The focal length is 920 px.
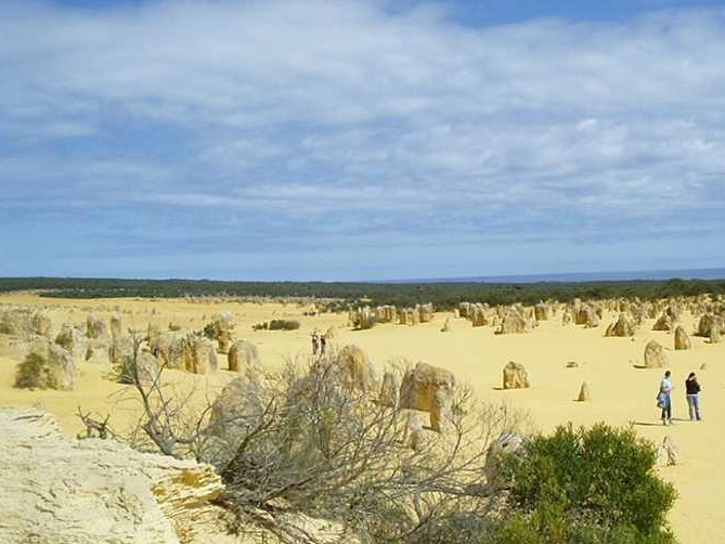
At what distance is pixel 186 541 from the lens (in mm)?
6585

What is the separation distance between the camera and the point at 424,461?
972cm

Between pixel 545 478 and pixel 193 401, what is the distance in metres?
6.97

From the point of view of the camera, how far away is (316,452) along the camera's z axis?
8697 millimetres

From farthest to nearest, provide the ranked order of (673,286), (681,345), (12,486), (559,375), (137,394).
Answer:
(673,286)
(681,345)
(559,375)
(137,394)
(12,486)

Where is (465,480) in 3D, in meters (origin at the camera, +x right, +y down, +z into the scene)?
(1.15, 2.33, 10.18)

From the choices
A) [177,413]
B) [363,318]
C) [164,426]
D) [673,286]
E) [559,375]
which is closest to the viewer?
[164,426]

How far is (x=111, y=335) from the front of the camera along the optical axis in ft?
109

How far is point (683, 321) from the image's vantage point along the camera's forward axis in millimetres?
43555

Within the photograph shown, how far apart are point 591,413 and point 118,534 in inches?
728

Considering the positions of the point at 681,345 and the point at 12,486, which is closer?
the point at 12,486

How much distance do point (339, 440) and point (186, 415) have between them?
3479 millimetres

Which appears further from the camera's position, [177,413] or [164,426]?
[177,413]

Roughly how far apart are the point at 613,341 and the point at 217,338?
1531 centimetres

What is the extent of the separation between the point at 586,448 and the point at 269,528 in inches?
174

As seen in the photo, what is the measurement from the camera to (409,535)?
8.75 meters

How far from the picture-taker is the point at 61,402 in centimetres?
1557

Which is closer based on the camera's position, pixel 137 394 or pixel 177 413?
pixel 177 413

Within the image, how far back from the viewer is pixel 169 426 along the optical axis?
8.64 m

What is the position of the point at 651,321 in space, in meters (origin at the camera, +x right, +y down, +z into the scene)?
(14.45, 2.46, 45.28)

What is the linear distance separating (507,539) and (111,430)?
3947mm

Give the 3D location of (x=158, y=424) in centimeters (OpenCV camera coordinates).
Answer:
(-194, 146, 885)

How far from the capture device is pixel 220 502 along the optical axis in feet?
25.7
